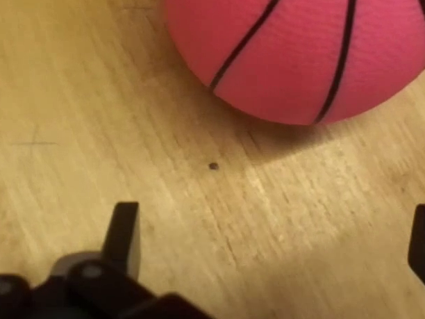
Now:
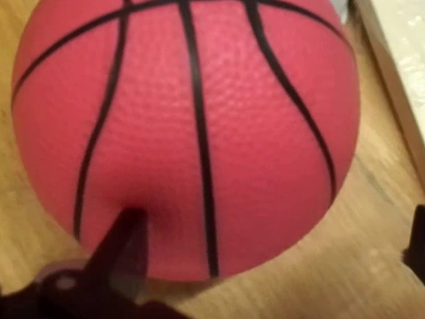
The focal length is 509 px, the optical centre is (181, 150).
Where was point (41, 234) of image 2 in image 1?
[150, 46]
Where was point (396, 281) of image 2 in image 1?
out of view
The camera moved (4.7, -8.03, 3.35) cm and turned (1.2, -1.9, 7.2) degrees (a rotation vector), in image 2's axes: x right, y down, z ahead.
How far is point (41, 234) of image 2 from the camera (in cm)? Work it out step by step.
In image 1: (150, 46)
Lens distortion: small
With the camera's turn undone = (150, 46) rotated by (-1.2, 1.9, -7.2) degrees = (155, 61)
Shift in y = 61 - 234 = -173 px
Pixels from centre = 61 - 150 = -89 px
Depth = (focal length · move down - pixels from centre · move ahead) / shift = (509 · (-8.03) - (-89) · 3.35) / (-173) = (-4087.27 - (-298.15)) / (-173) = -3789.12 / (-173) = 21.9 cm
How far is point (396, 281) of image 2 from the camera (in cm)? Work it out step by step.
In image 1: out of view, so can't triangulate
Depth ≈ 21.8 cm
